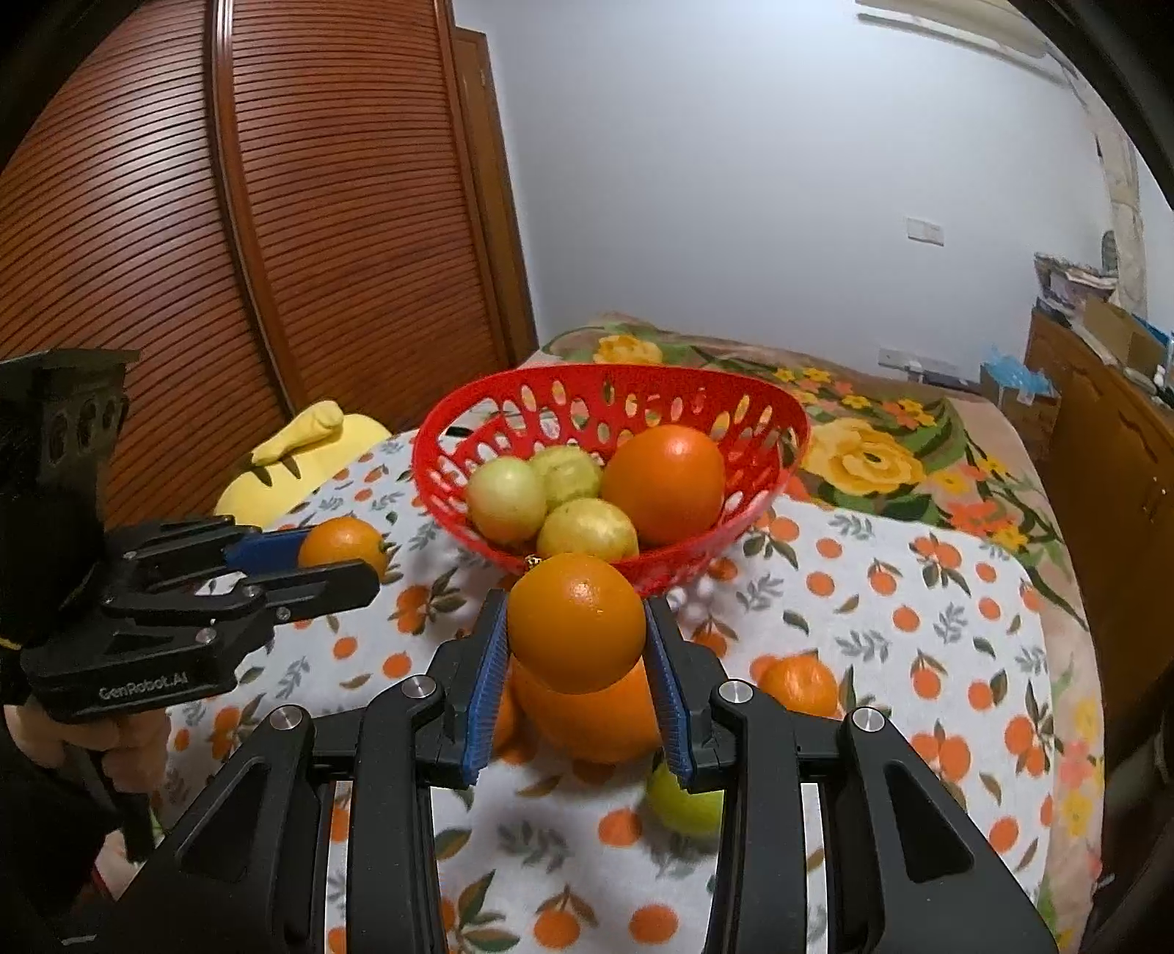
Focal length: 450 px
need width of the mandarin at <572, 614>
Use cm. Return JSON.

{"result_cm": 3.5}

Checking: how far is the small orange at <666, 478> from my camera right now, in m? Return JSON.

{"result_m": 0.272}

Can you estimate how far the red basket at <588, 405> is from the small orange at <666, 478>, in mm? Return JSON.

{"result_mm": 132}

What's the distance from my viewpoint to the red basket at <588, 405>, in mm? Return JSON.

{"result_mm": 379}

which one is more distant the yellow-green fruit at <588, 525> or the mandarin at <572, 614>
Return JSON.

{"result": "yellow-green fruit"}

